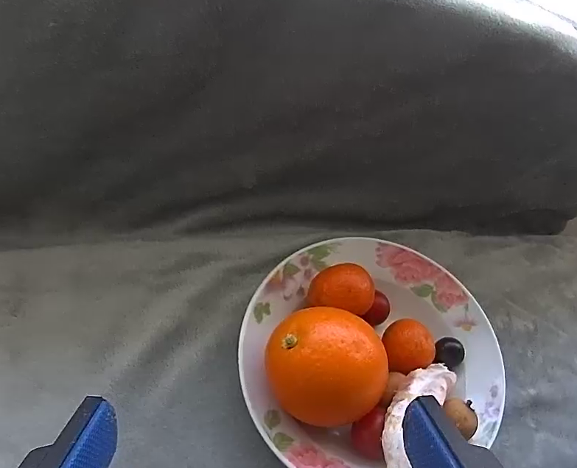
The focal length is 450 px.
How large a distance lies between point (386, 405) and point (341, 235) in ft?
0.475

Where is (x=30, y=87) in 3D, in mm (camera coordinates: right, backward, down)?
(-146, -222, -88)

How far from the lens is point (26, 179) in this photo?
27.4cm

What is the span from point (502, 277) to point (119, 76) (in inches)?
13.22

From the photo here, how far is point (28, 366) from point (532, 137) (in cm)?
40.2

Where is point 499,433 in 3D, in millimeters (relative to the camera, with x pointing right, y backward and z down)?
(154, -276, 138)

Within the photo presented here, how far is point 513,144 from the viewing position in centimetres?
33.1

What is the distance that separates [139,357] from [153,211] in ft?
0.387

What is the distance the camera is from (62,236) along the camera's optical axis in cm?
31.2

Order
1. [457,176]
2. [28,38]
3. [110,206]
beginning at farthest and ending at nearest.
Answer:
[457,176] → [110,206] → [28,38]

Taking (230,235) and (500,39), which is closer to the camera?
(500,39)

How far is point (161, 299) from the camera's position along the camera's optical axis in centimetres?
28.4

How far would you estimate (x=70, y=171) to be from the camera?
0.283 meters

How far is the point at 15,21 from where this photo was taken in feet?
0.621

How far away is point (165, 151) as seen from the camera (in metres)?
0.292

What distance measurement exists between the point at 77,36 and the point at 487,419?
33.2 centimetres

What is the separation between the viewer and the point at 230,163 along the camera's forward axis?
0.311 metres

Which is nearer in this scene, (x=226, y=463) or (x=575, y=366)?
(x=226, y=463)

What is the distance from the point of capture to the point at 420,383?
0.780 feet

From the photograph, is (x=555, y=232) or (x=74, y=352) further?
(x=555, y=232)

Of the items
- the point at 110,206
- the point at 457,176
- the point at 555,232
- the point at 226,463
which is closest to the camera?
the point at 226,463

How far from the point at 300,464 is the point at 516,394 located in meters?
0.188

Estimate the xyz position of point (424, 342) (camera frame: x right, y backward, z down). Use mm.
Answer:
(86, -269, 66)
